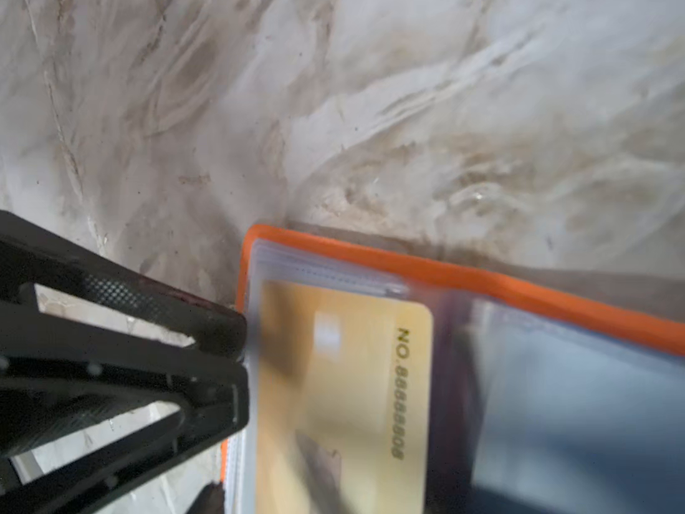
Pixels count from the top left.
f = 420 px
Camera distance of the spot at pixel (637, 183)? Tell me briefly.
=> It's roughly 0.077 m from the lens.
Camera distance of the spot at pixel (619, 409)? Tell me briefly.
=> It's roughly 0.075 m from the lens.
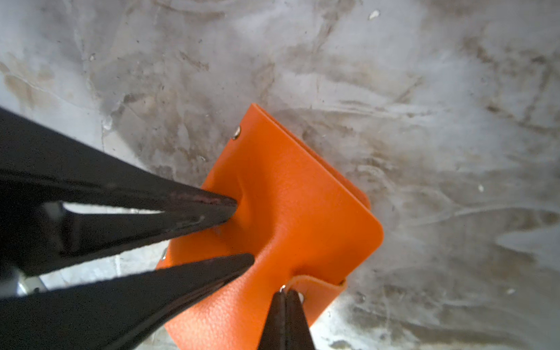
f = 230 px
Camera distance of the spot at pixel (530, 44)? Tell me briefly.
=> It's roughly 0.077 m from the lens.
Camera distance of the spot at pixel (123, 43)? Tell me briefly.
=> It's roughly 0.129 m from the lens.
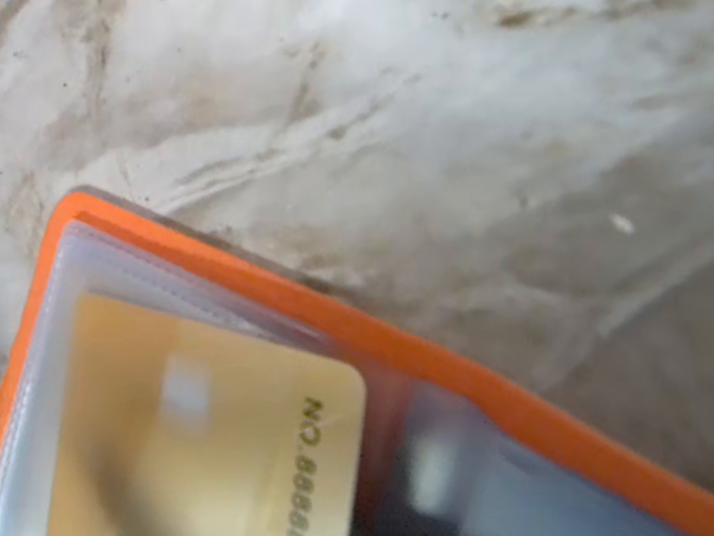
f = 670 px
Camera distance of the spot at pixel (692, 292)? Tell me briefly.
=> It's roughly 0.097 m from the lens.
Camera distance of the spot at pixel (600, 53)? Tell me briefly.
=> It's roughly 0.097 m from the lens.
